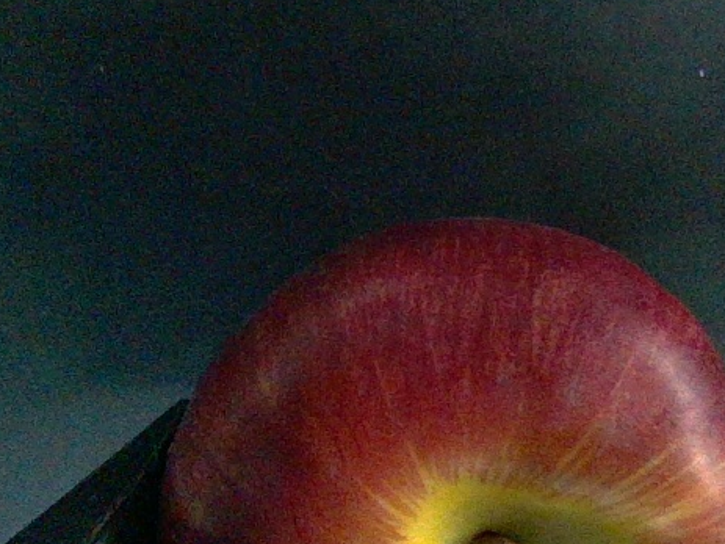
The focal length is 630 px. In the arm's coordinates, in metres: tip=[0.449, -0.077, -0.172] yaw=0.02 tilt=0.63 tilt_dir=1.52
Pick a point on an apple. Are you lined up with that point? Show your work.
Apple: pixel (473, 442)
Going straight down, the gripper lands at: (443, 426)
Gap right in the picture ≈ -0.002 m
Gap up in the picture ≈ 0.002 m
Picture right, in the arm's axes = (cos(yaw), sin(yaw)) = (cos(0.02), sin(0.02)) = (1.000, 0.020)
Picture up, in the arm's axes = (-sin(yaw), cos(yaw)) = (-0.020, 1.000)
Move = gap right · picture right + gap up · picture up = -0.002 · (1.000, 0.020) + 0.002 · (-0.020, 1.000) = (-0.002, 0.002) m
New position = tip + move = (0.449, -0.077) + (-0.002, 0.002) = (0.447, -0.075) m
Length of the move = √((-0.002)² + 0.002²) = 0.003 m
Lined up (within 0.02 m)? 0.003 < 0.02, so yes
